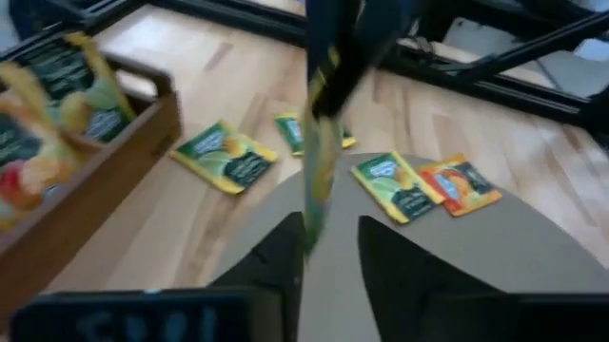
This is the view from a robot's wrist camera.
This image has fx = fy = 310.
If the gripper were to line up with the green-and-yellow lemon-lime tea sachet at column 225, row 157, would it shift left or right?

left

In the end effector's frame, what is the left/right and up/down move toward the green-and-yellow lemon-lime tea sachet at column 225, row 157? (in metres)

left by 0.087, then down by 0.028

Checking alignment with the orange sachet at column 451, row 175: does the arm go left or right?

right

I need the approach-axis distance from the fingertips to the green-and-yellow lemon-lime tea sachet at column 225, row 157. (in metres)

0.178

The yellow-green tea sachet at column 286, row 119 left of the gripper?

Yes

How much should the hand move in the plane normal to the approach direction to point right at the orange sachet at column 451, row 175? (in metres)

right by 0.148, then down by 0.062

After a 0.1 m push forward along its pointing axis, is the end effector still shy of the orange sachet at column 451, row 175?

Yes

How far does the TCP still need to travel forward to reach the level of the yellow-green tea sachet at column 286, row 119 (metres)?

0.248

